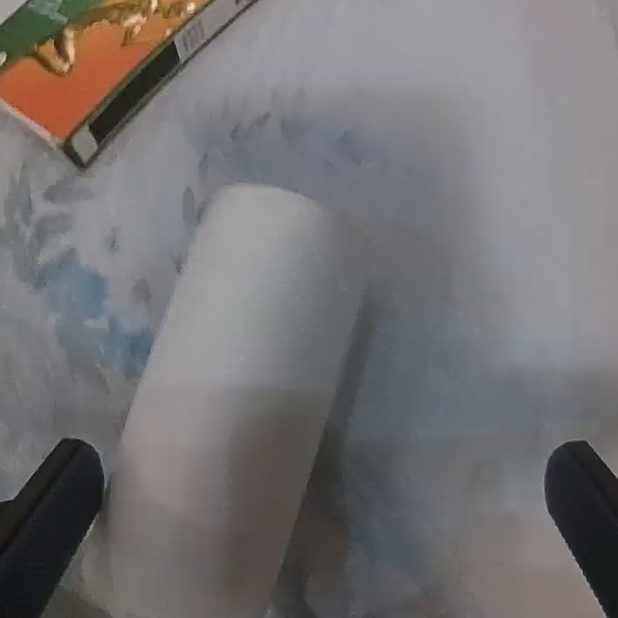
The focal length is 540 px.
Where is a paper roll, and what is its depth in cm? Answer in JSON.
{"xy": [240, 378], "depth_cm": 11.0}
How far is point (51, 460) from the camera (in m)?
0.09
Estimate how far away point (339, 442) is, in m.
0.14
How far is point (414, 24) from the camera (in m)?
0.18
